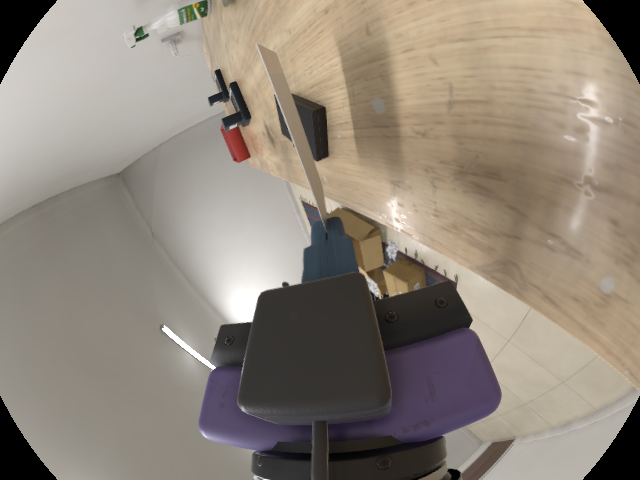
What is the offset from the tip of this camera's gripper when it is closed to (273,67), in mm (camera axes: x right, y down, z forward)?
(-31, -85, -74)

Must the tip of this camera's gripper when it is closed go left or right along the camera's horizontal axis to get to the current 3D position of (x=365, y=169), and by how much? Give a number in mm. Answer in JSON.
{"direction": "right", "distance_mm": 41}

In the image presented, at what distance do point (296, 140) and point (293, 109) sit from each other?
0.042 m

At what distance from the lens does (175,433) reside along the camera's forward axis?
104.5 cm

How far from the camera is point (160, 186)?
9.259ft

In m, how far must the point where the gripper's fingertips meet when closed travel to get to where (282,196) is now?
3.963

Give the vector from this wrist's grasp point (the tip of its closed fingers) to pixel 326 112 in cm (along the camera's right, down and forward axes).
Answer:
(0.0, -14.4, 6.1)

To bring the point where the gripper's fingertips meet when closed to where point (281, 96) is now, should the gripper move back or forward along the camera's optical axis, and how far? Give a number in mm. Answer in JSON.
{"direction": "back", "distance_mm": 71}

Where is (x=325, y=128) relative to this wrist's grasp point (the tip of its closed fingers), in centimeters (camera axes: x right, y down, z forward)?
(-0.1, -13.1, 7.7)

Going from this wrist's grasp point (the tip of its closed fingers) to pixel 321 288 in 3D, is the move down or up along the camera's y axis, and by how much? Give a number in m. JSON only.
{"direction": "down", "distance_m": 0.016}

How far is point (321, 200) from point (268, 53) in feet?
0.342

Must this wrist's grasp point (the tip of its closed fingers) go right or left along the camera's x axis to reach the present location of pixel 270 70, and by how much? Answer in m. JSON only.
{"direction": "left", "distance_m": 0.030}

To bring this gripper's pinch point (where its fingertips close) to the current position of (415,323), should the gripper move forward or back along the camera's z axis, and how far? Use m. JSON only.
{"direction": "back", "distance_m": 0.099}

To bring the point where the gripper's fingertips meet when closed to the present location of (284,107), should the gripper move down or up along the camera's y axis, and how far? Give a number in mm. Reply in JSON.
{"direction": "up", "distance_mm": 60}

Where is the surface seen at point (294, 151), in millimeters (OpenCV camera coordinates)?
(-47, -164, 372)

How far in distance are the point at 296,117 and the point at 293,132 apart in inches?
1.66

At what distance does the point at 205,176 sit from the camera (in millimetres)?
3158

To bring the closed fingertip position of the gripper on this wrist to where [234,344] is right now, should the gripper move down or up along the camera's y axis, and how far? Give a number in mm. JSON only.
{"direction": "down", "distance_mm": 44}

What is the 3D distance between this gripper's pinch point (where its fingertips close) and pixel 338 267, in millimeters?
56

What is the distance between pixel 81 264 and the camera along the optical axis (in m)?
1.074
